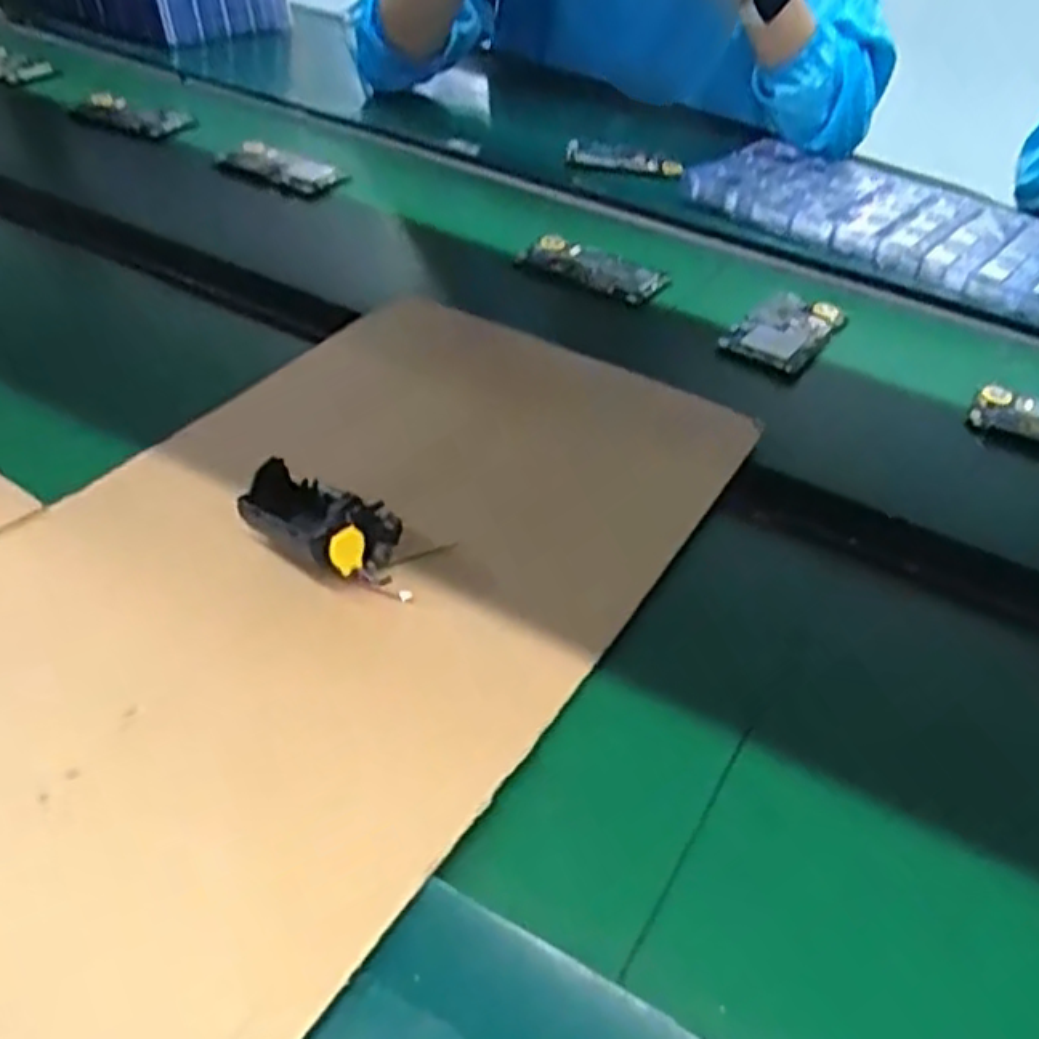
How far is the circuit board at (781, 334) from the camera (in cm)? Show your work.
Edges: (717, 344), (845, 317)
Physical span: about 10.3 cm
Span in the image = sqrt((845 - 717)^2 + (344 - 317)^2) = 131 px
Focal length: about 960 px
Depth = focal length * physical span / span in the image = 960 * 10.3 / 131 = 75.5 cm
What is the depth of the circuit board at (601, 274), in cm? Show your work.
Edges: (529, 246), (658, 293)
Physical span: about 11.6 cm
Span in the image = sqrt((658 - 529)^2 + (293 - 246)^2) = 137 px
Depth = focal length * physical span / span in the image = 960 * 11.6 / 137 = 81.3 cm
